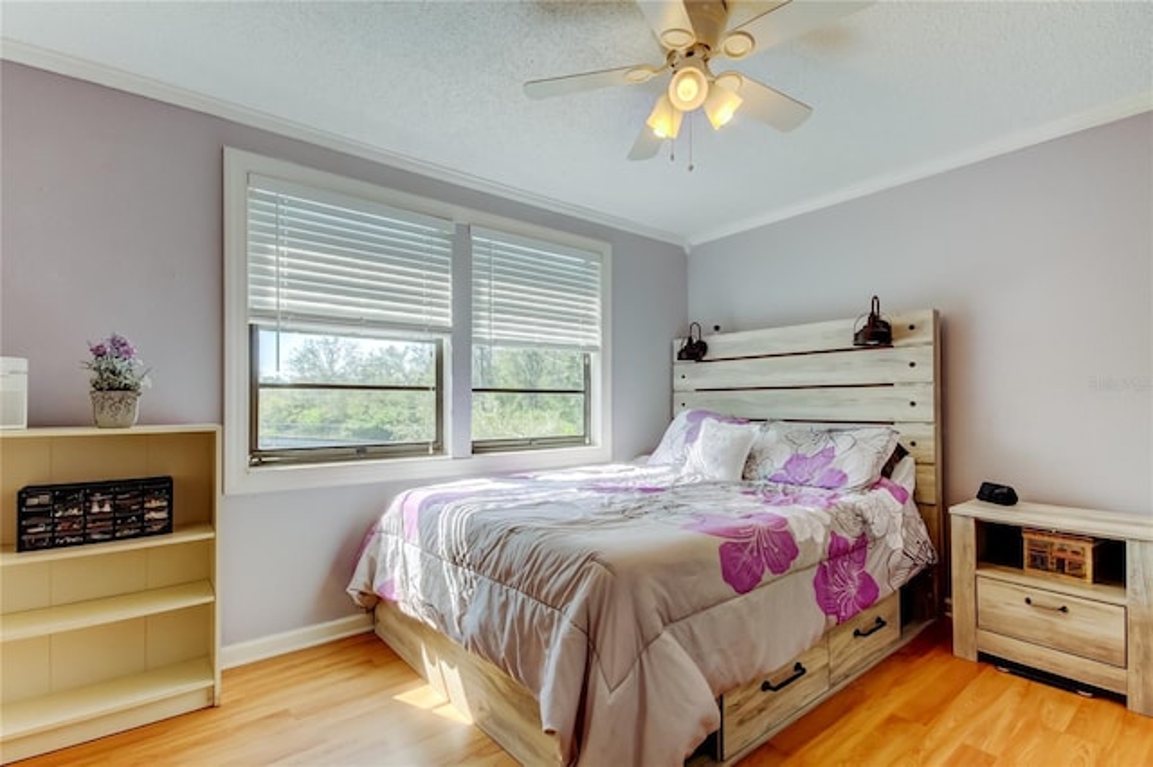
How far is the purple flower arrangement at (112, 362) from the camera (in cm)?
192.7
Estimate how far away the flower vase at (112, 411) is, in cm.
189.4
